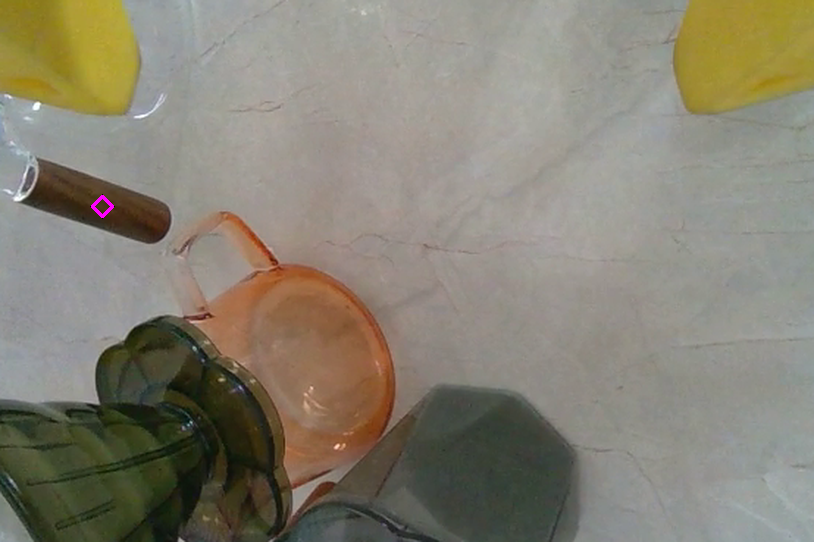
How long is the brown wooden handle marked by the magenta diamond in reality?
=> 62 millimetres
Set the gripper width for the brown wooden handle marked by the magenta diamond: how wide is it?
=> 20 millimetres
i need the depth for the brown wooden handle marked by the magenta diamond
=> 249 millimetres
